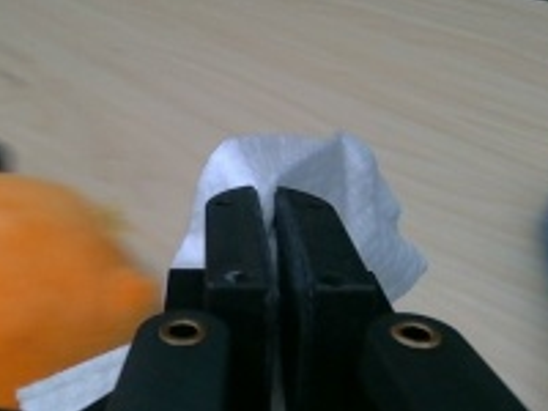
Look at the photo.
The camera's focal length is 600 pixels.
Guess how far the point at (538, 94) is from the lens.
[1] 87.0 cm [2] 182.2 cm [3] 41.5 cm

[3] 41.5 cm

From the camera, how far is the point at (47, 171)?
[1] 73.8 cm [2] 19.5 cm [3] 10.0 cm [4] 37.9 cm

[4] 37.9 cm

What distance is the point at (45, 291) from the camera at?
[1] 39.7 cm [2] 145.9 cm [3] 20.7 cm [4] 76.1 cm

[3] 20.7 cm

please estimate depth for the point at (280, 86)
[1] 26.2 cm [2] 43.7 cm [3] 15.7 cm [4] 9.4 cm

[2] 43.7 cm

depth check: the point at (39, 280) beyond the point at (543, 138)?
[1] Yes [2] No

[2] No

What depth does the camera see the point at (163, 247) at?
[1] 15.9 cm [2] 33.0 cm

[2] 33.0 cm

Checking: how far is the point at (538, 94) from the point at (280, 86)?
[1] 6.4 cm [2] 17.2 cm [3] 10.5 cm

[2] 17.2 cm

